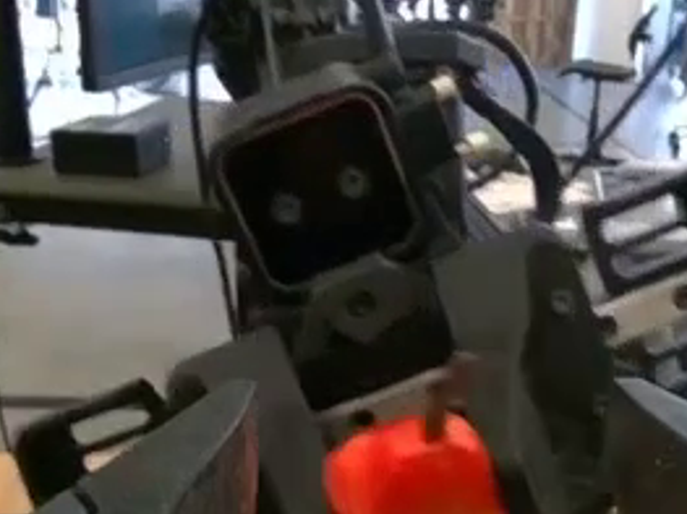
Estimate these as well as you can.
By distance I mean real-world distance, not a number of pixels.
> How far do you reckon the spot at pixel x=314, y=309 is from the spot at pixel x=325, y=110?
approx. 2.0 in
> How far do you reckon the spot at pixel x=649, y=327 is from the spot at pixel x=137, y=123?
approx. 35.9 in
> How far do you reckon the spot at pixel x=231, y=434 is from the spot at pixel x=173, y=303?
approx. 124.5 in
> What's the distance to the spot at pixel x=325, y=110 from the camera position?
approx. 8.4 in
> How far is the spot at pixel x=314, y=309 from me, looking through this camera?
approx. 8.3 in
